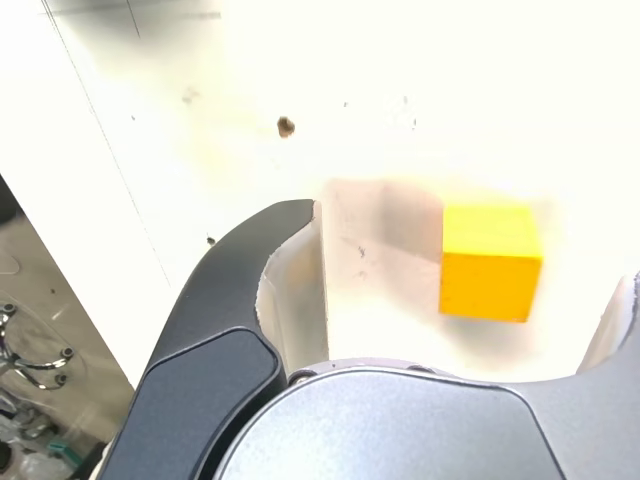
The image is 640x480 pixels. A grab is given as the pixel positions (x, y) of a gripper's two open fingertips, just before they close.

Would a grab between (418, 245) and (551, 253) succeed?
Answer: Yes

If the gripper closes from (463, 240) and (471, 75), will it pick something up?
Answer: No

